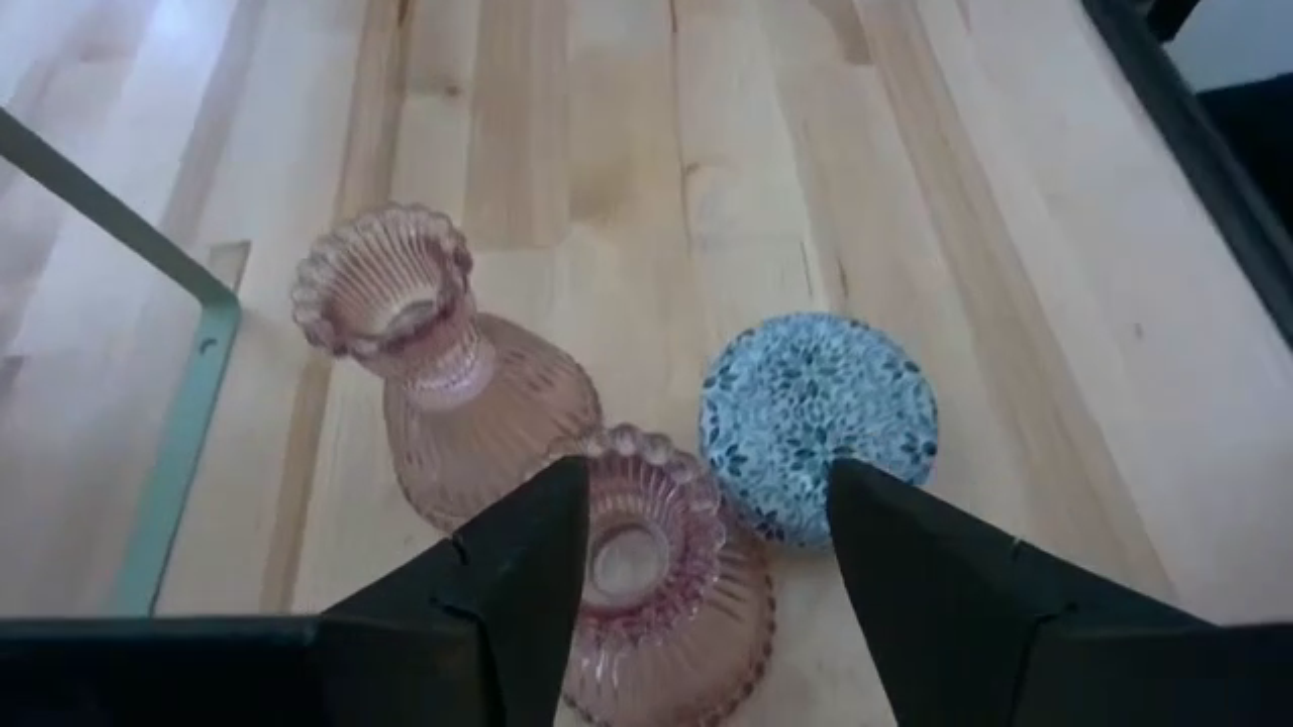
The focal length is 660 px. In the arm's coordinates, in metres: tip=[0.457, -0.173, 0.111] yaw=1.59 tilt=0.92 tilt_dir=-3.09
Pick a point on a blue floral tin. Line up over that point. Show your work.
Blue floral tin: pixel (817, 421)
Where the gripper would land: (705, 559)
Offset right in the image ≈ 0.031 m
Offset up in the image ≈ 0.036 m
Image right, in the arm's axes = (cos(yaw), sin(yaw)) = (cos(1.59), sin(1.59)) = (-0.019, 1.000)
Image up, in the arm's axes = (-sin(yaw), cos(yaw)) = (-1.000, -0.019)
Move = offset right × image right + offset up × image up = 0.031 × (-0.019, 1.000) + 0.036 × (-1.000, -0.019) = (-0.037, 0.030) m
New position = tip + move = (0.457, -0.173) + (-0.037, 0.030) = (0.420, -0.143) m
Distance to move = √((-0.037)² + 0.030²) = 0.048 m
Already lined up (within 0.02 m)? 0.048 ≥ 0.02, so no
